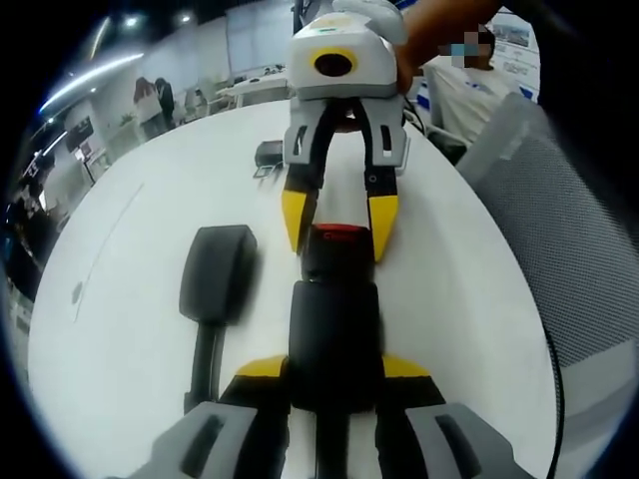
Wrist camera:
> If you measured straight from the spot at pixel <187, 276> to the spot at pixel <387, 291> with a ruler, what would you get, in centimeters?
Around 14.7 centimeters, point to point.
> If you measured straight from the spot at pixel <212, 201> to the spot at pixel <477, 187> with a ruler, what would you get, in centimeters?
Around 36.4 centimeters, point to point.
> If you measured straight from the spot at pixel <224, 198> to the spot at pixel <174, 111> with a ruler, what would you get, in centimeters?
Around 411.6 centimeters, point to point.
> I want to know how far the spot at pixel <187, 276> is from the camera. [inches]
4.9 inches from the camera.
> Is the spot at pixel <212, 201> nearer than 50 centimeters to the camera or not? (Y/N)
Y.
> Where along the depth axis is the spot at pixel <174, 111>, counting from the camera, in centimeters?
Looks like 226.0 centimeters.
